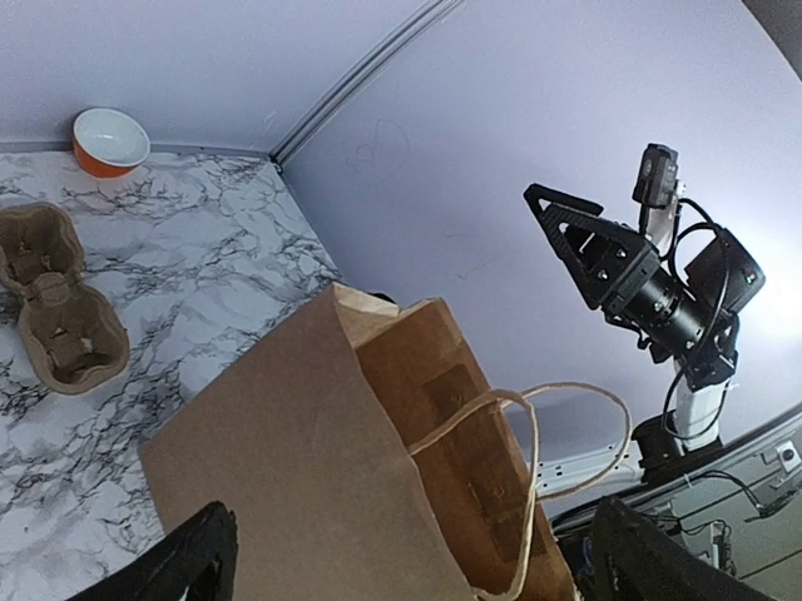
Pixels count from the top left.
Left or right of the claw is the bag handle?
Answer:
right
Along the approach direction, how far is the brown paper bag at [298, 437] past the fingertips (cm)? Round it. Don't use digits.
Answer:
ten centimetres
How far must I push the gripper forward so the fingertips line up with the bag handle (cm)? Round it. Don't use digits.
Answer:
sixteen centimetres
Side offset from my fingertips to the brown paper bag (cm)? Round it. Don't use digits.
Answer:
six centimetres left
